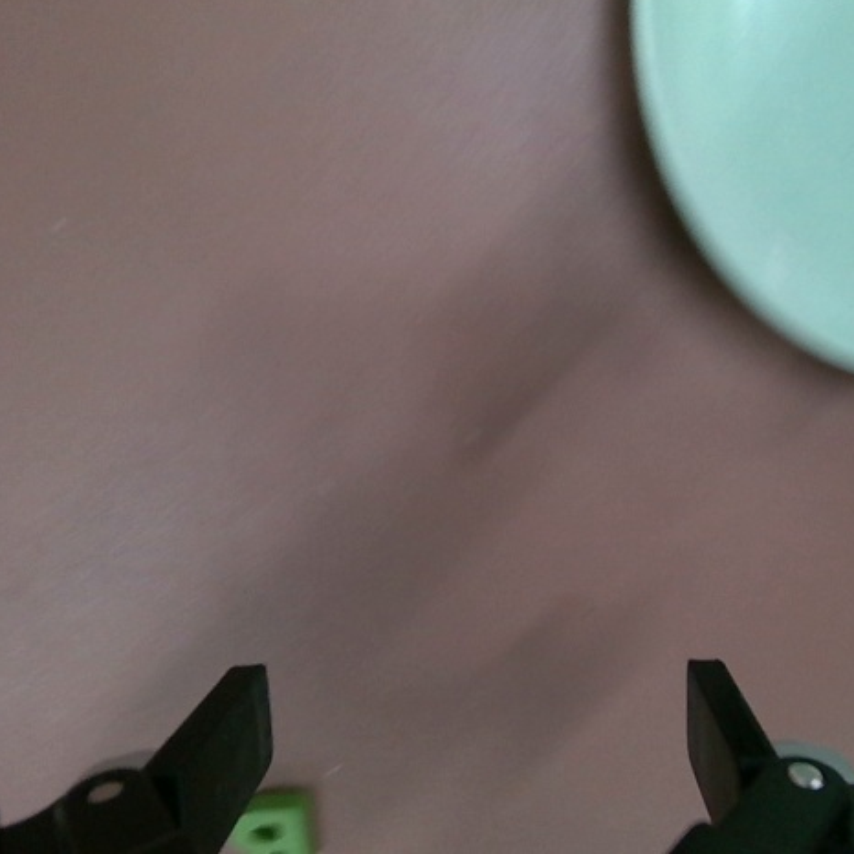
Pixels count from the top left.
Question: How far ahead of your fingertips is the mint green plate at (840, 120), counting only the way the gripper faces?
(1) 5.2 centimetres
(2) 2.7 centimetres
Answer: (1) 5.2 centimetres

Question: gripper to the mint green plate: go left or go right?
(1) left
(2) right
Answer: (2) right

